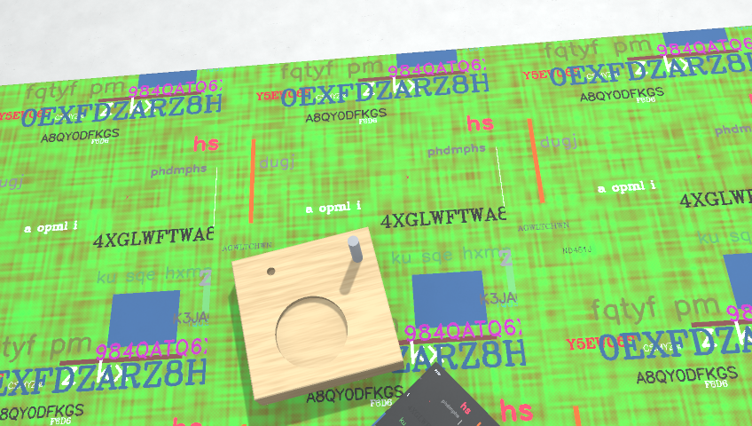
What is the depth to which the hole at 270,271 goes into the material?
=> 4 mm
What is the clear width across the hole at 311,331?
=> 36 mm
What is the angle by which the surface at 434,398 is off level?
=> 0°
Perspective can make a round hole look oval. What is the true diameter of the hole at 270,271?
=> 4 mm
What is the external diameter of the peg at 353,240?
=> 5 mm
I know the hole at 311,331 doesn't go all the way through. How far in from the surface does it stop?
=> 3 mm
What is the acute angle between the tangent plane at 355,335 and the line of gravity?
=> 90°
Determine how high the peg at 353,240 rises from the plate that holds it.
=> 24 mm
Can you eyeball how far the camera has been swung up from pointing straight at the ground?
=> 24°
